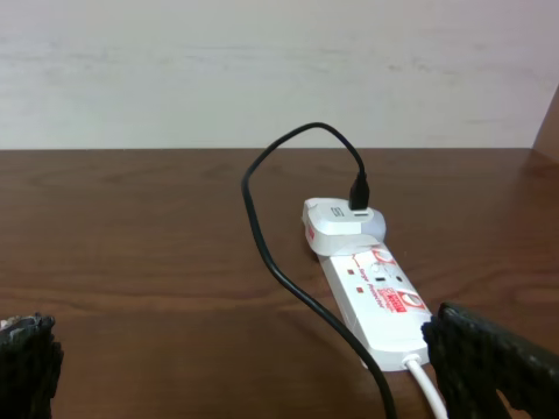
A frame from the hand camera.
[request] Where in the image can you see a socket?
[reply] 374,299
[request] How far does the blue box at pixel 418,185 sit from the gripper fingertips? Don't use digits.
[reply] Blue box not found
